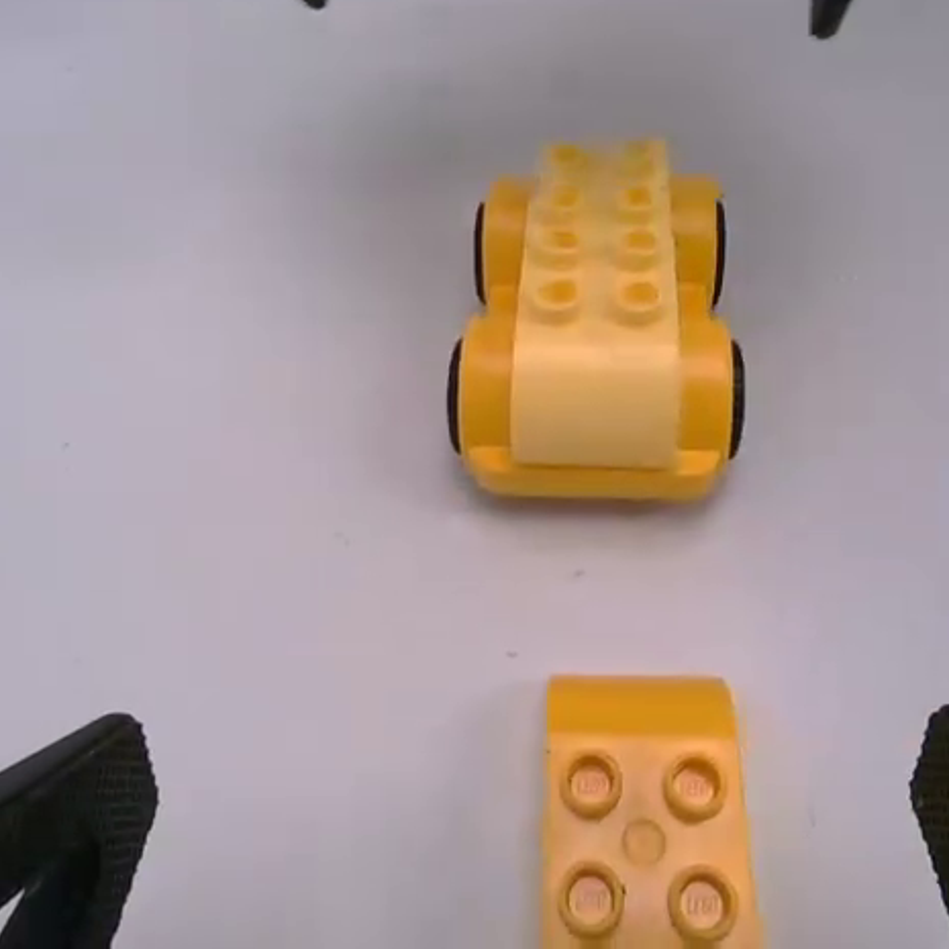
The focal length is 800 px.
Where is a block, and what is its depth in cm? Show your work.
Position in the image: (647, 815)
Edge pixels: (543, 812), (745, 812)
Size in the image = 745 - 543 = 202 px
Actual size: about 3.1 cm
Depth = focal length * actual size / size in the image = 800 * 3.1 / 202 = 12.3 cm
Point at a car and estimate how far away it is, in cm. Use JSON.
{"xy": [596, 360], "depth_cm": 15.0}
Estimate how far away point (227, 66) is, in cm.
29.4
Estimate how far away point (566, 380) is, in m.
0.15
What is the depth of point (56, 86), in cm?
29.4
